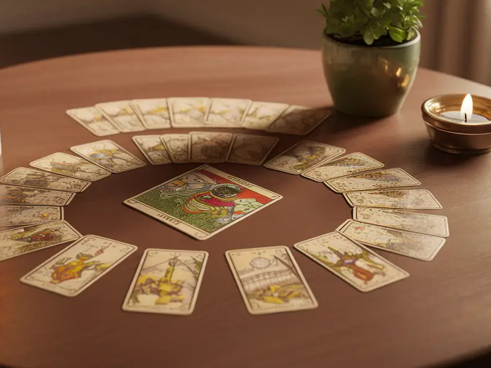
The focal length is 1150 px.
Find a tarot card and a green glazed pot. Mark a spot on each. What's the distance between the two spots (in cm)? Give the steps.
Tarot card: at (202, 202), depth ≈ 98.1 cm
Green glazed pot: at (369, 75), depth ≈ 113.1 cm
Difference in the image plane ≈ 19.9 cm
Depth difference = 113.1 - 98.1 = 15.0 cm
Distance = sqrt(difference in the image plane^2 + depth difference^2) = sqrt(19.9^2 + 15.0^2) = 24.9 cm
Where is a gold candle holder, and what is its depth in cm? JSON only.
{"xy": [464, 124], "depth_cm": 105.1}
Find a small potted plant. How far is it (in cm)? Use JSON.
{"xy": [371, 44], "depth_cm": 112.4}
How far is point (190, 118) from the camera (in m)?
1.154
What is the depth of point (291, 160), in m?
1.062
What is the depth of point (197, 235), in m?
0.928
